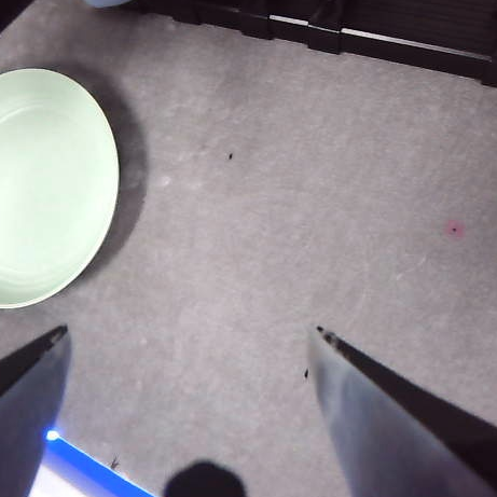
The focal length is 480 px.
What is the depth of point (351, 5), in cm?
34.0
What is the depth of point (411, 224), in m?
0.318
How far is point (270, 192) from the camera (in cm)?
35.3
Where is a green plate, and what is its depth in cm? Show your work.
Pixel: (18, 187)
Edges: (19, 69), (19, 307)
Span in pixels = 307 - 69 = 238 px
Actual span ~ 20.0 cm
Depth = focal length * actual span / span in pixels = 480 * 20.0 / 238 = 40.3 cm
